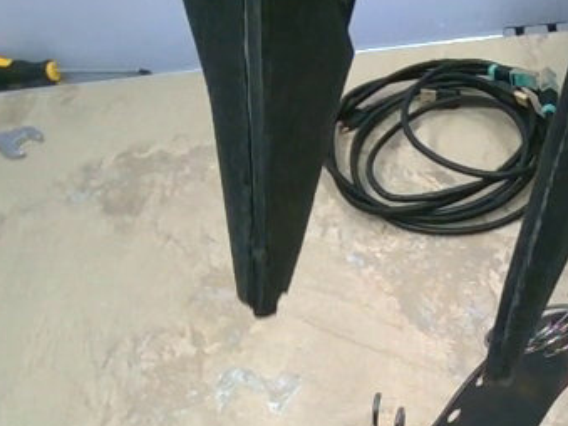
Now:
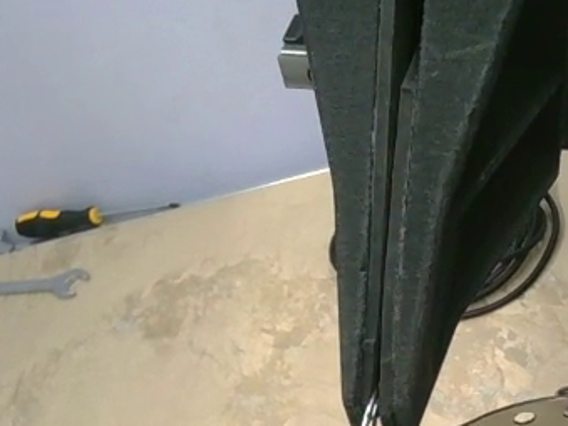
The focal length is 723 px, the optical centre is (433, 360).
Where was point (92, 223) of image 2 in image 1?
[49, 79]
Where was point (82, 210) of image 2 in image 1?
[38, 63]
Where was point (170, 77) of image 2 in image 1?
out of view
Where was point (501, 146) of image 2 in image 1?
moved
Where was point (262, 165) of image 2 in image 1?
hidden
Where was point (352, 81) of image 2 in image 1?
moved
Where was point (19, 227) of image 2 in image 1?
out of view
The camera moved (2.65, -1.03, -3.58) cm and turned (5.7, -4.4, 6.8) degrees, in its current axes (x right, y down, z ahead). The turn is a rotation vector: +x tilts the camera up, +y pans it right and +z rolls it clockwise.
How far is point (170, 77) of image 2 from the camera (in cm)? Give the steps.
Same point in image 1: out of view, so can't triangulate
Estimated depth ≈ 69.8 cm
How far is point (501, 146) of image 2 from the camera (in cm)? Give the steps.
Same point in image 1: it moved, so can't triangulate
Estimated depth ≈ 12.8 cm
